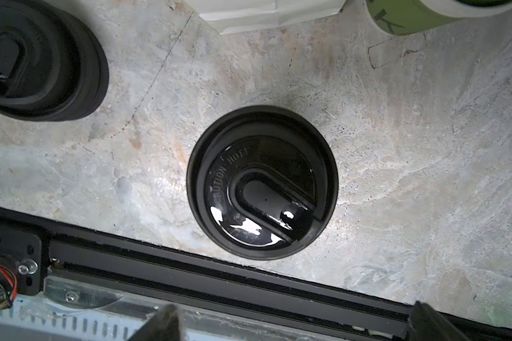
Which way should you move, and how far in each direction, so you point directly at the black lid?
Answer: 0.016m left, then 0.022m up.
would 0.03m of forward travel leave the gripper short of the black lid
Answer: Yes.
